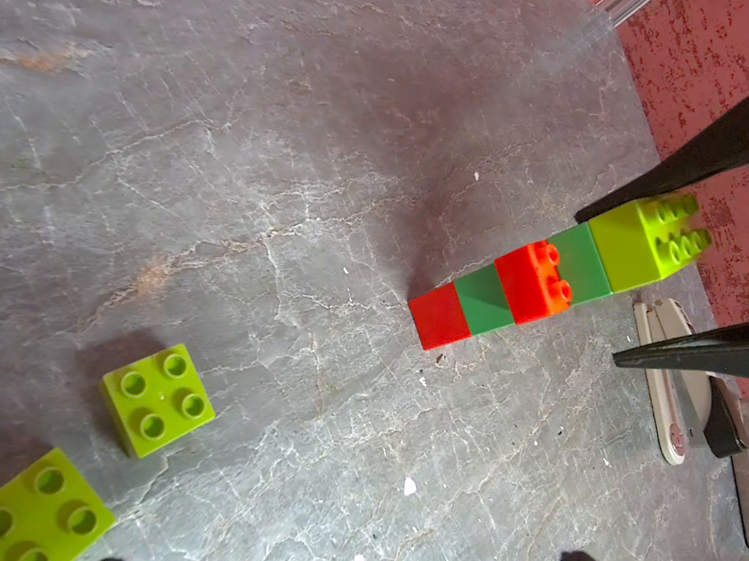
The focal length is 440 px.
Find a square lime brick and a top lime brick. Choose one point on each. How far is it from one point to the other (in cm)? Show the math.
Square lime brick: pixel (154, 392), depth ≈ 16.7 cm
Top lime brick: pixel (645, 241), depth ≈ 17.5 cm
Difference across the image ≈ 20.0 cm
Depth difference = 17.5 - 16.7 = 0.8 cm
Distance = √(difference across the image² + depth difference²) = √(20.0² + 0.8²) = 20.0 cm
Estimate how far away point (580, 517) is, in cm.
32.9
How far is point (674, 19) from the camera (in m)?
0.640
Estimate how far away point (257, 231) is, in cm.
23.3
